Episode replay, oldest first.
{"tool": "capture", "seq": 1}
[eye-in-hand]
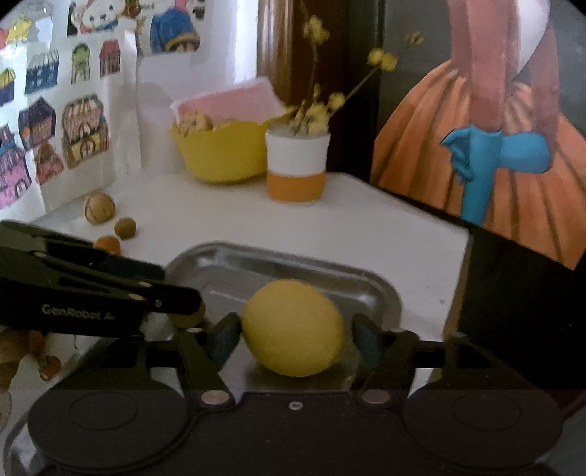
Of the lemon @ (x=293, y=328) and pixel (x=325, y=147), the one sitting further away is pixel (x=325, y=147).
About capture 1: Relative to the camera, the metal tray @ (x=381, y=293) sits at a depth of 8.8 in.
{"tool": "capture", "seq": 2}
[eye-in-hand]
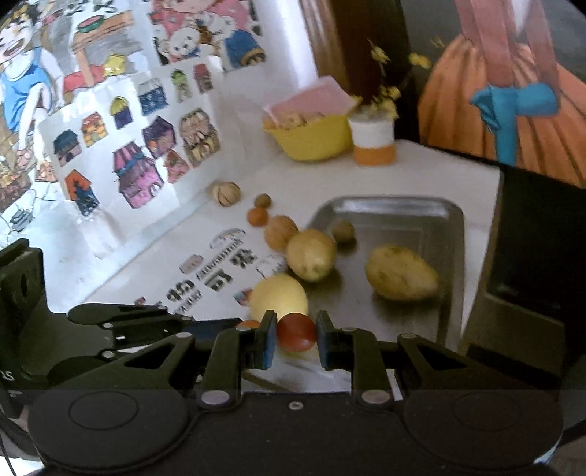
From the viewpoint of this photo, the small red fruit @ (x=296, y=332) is 4.9 in away.
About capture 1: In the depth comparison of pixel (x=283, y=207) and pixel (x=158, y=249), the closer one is pixel (x=158, y=249).
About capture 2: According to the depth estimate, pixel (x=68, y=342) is 4.7 in from the camera.
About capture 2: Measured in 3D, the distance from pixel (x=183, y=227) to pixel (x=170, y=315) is 12.1 in.
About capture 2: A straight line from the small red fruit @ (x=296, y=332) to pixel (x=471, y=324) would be 7.7 in long.
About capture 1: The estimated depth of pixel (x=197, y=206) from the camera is 14.9 in.
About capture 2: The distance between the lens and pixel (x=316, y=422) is 1.9 in.
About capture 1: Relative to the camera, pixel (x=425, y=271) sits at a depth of 12.1 in.
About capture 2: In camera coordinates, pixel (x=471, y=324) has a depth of 8.6 in.
